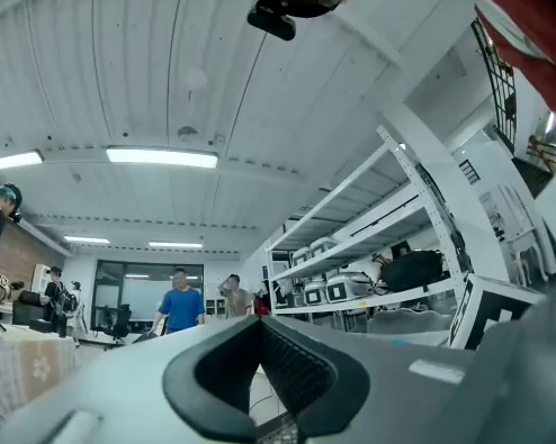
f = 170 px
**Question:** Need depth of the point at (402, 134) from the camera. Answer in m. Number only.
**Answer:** 1.24

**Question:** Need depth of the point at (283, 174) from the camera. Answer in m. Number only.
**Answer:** 2.62

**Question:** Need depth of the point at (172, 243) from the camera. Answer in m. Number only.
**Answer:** 3.74

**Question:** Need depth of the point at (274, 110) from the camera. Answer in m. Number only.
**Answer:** 1.73

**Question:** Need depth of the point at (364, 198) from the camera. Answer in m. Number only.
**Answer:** 1.51

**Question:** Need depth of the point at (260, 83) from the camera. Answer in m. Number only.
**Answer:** 1.45

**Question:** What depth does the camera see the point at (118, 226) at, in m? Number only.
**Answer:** 2.74

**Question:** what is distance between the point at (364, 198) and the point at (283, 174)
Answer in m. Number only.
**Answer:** 1.41

